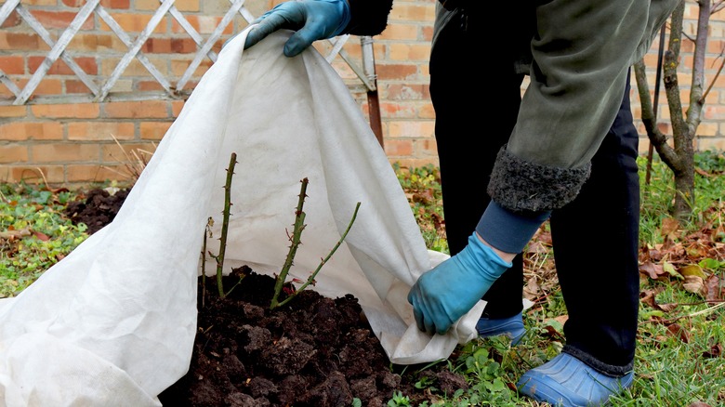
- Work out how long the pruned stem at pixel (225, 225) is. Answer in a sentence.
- The object referred to as the pruned stem at pixel (225, 225) is roughly 0.30 metres long.
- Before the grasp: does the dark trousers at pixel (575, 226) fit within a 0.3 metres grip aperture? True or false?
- false
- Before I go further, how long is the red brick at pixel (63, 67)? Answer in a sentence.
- Measured along its longest side, the red brick at pixel (63, 67) is about 0.26 metres.
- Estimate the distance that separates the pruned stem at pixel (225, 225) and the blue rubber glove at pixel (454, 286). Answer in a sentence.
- As the crow flies, the pruned stem at pixel (225, 225) to the blue rubber glove at pixel (454, 286) is 0.49 metres.
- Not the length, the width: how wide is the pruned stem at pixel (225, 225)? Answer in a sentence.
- A gripper closing on the pruned stem at pixel (225, 225) needs an opening of about 0.01 metres.
